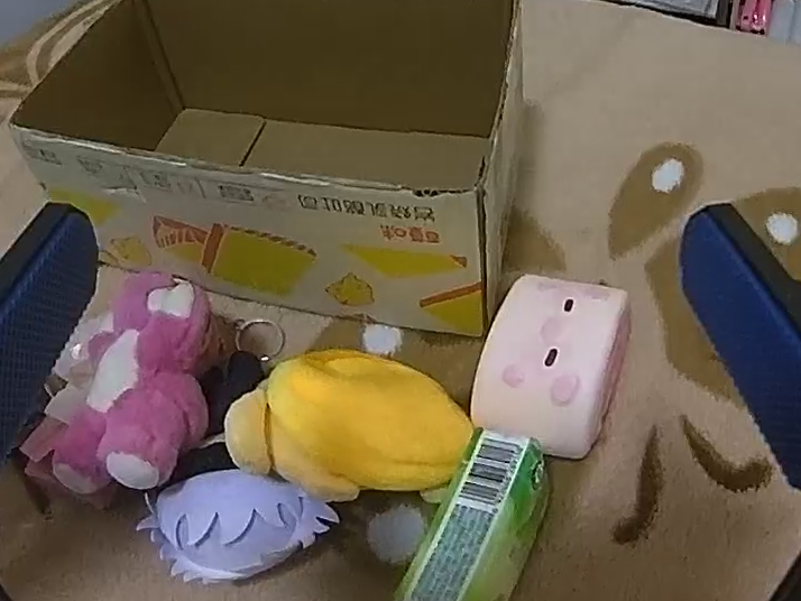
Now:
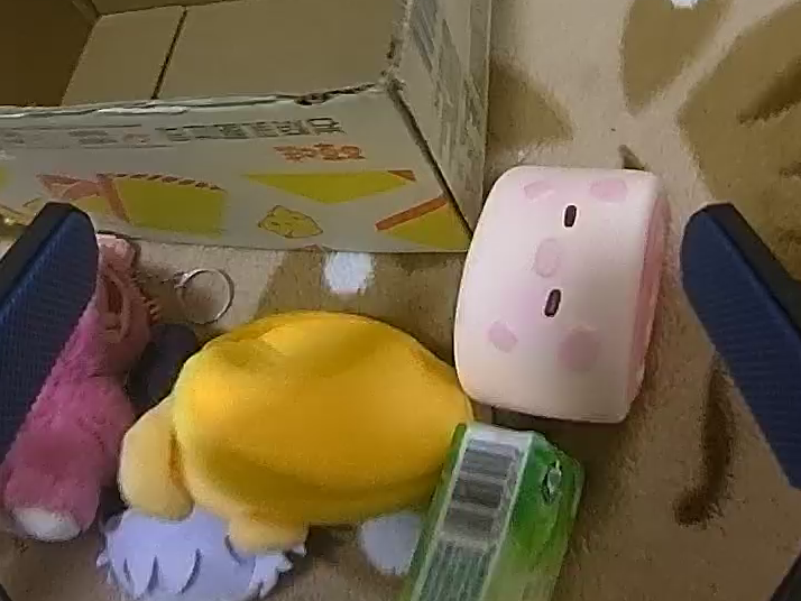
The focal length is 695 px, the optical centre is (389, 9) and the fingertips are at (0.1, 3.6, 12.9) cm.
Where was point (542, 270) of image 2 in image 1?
[546, 336]
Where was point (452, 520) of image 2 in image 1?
[467, 490]
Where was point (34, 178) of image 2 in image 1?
[147, 218]
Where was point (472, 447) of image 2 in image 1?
[487, 443]
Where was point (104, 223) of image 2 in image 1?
[184, 268]
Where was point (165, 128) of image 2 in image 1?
[304, 196]
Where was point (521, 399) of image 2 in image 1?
[516, 427]
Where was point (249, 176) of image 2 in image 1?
[344, 246]
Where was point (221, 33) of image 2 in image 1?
[304, 145]
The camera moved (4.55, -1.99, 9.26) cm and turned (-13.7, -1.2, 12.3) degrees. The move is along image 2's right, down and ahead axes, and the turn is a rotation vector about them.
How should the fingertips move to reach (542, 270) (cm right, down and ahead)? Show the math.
Same point in image 1: (546, 336)
Lens distortion: too large to triangulate
Depth by eye ≈ 17.7 cm
Right of the camera ≈ 4.2 cm
Down from the camera ≈ 7.1 cm
Offset = (right, down, depth) − fingertips = (4.2, 7.1, 17.7) − (0.1, 3.6, 12.9) = (4.1, 3.5, 4.8) cm
Is that point where the fingertips would close? no
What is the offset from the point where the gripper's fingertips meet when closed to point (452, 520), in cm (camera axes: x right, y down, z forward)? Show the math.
Same point in image 1: (467, 490)
Lens distortion: noticeable, but triangulation still works here
Without the rotation = (467, 490) rotated by (13.7, 1.2, -12.3) degrees = (545, 253)
Disparity in y = 253 − 520 = -267 px
Pixels from centre = 253 − 9 = 244 px
Depth = (focal length × move down − pixels from centre × move ahead) ÷ disparity = (695 × (-1.99) − 244 × 9.26) ÷ (-267) = (-1383.05 − 2259.44) ÷ (-267) = -3642.49 ÷ (-267) = 13.6 cm
Right of the camera ≈ 1.6 cm
Down from the camera ≈ 12.6 cm
Offset = (right, down, depth) − fingertips = (1.6, 12.6, 13.6) − (0.1, 3.6, 12.9) = (1.5, 9.0, 0.7) cm
Is that point where the fingertips would close? no
